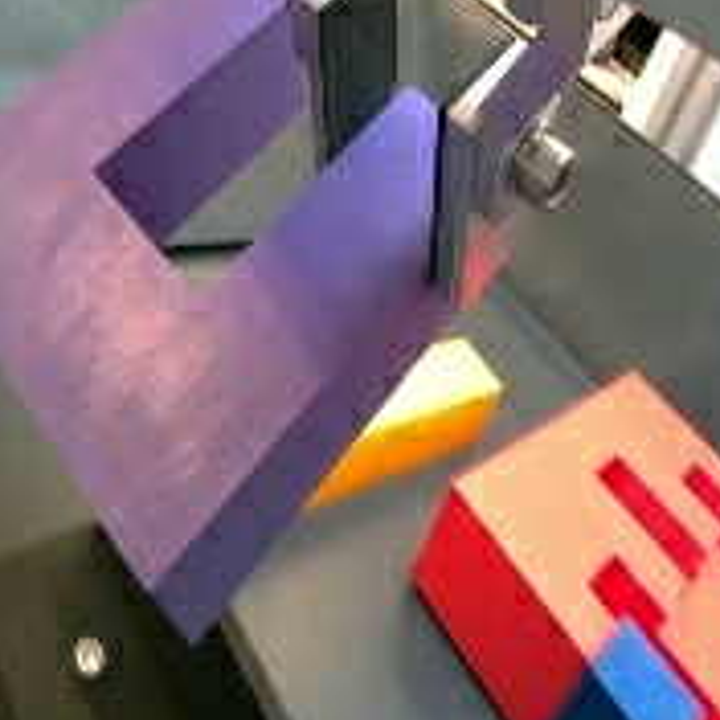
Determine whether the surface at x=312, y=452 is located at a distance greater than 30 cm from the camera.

No

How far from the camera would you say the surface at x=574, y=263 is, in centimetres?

56.1 cm

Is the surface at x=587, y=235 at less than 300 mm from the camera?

No

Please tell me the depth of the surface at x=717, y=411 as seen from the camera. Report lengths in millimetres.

494 mm

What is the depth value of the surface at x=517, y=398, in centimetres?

48.4 cm

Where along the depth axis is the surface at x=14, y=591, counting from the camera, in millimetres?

237 mm

